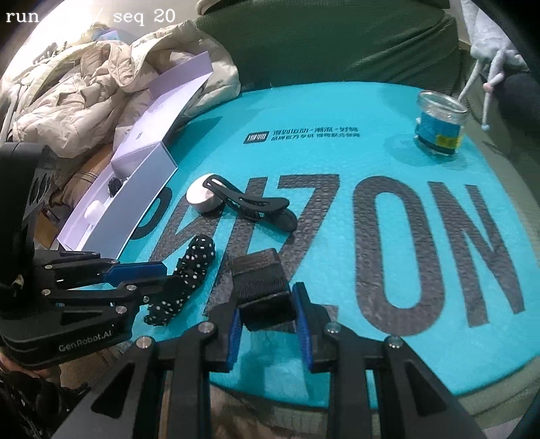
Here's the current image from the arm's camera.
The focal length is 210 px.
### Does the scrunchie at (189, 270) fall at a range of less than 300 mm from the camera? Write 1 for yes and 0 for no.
1

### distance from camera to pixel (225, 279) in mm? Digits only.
186

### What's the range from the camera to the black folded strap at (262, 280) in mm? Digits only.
104

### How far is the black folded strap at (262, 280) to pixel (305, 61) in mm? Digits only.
603

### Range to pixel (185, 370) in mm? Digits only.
52

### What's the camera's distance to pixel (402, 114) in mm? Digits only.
281

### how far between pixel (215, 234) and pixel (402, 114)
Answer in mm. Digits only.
387

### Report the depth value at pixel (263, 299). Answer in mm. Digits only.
97

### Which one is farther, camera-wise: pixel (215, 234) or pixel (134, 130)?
pixel (134, 130)

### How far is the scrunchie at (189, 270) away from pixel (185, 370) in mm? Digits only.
117

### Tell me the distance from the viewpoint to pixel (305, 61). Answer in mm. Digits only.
424

